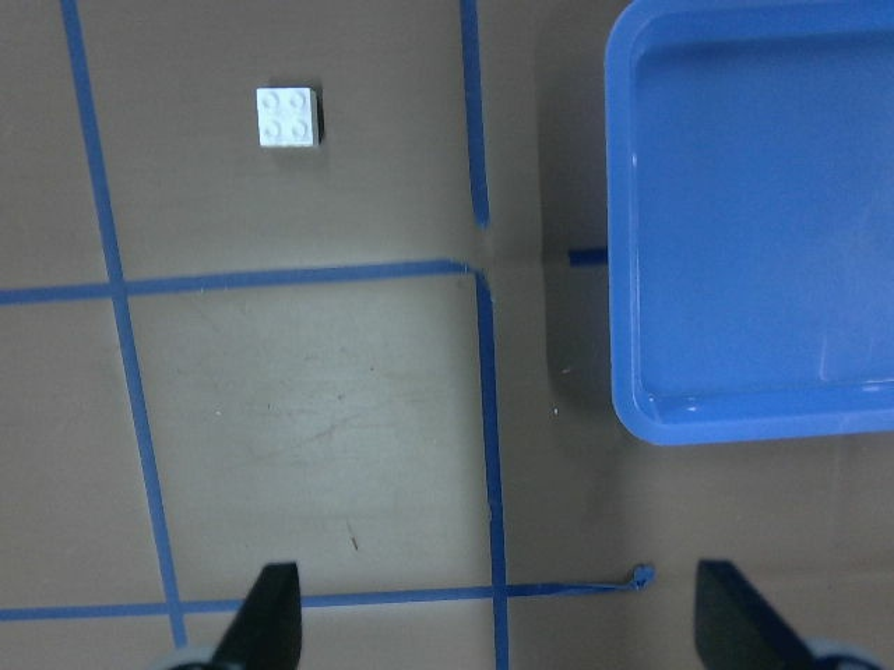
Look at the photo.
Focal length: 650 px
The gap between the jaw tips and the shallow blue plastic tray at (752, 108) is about 35.4 centimeters.
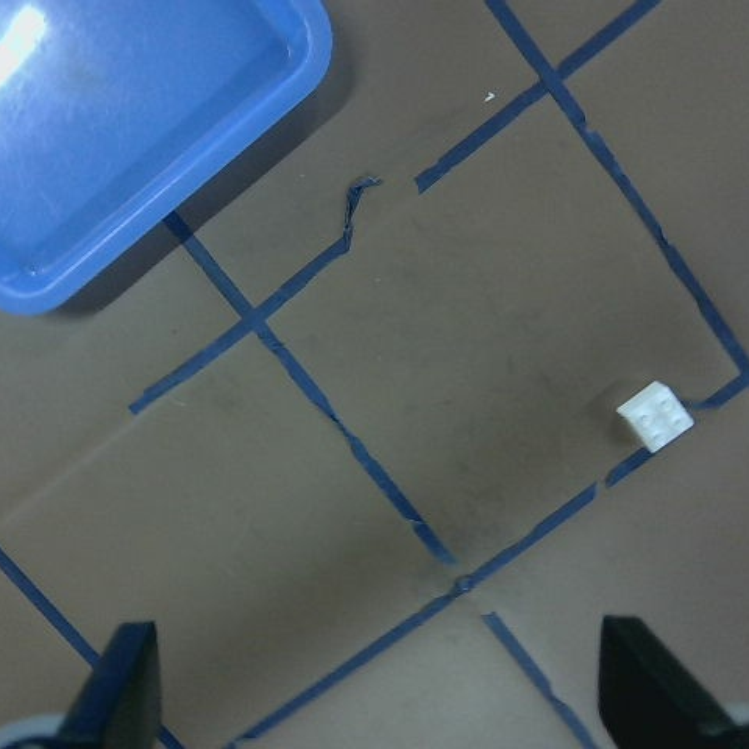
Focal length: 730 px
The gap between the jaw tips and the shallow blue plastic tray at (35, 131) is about 40.4 centimeters.
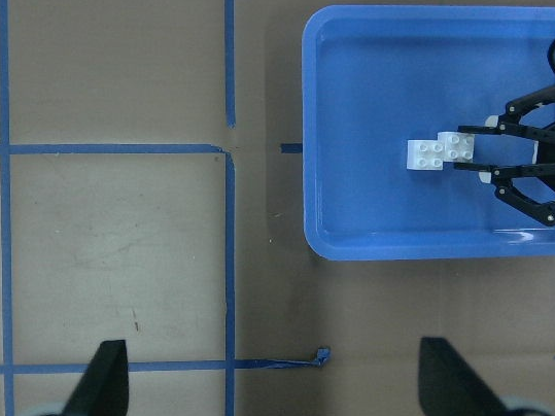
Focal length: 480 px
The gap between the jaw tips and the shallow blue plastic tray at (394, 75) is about 43.4 centimeters.
